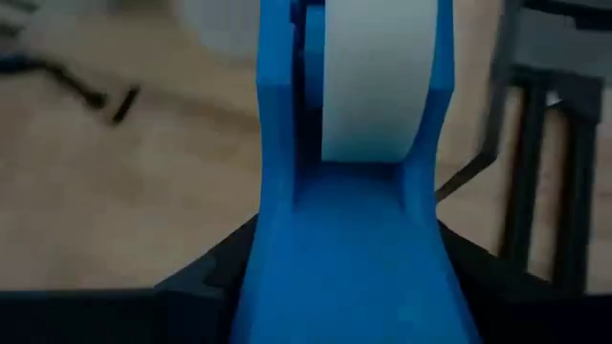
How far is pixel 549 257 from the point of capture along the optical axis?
0.284m

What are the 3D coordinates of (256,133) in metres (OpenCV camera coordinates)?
(-0.064, -0.049, 0.383)

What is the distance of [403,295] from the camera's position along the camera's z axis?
0.058m

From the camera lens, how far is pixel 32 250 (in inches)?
14.31

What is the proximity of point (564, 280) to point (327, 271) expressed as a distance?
31.0cm

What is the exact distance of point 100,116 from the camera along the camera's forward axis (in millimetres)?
416

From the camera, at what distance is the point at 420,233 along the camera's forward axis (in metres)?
0.068

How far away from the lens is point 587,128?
313 millimetres

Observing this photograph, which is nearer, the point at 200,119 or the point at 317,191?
the point at 317,191

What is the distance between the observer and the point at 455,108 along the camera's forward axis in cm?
36.1

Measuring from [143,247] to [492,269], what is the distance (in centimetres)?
37.1

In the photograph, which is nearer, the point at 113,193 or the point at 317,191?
the point at 317,191

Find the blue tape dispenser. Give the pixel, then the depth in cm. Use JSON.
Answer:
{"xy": [349, 191], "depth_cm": 7.6}

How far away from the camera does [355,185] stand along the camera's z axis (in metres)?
0.078

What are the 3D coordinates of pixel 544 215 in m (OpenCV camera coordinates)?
(0.229, 0.041, 0.298)

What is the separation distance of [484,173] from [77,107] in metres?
0.526

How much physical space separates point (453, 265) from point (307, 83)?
5.2cm

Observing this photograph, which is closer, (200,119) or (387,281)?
(387,281)
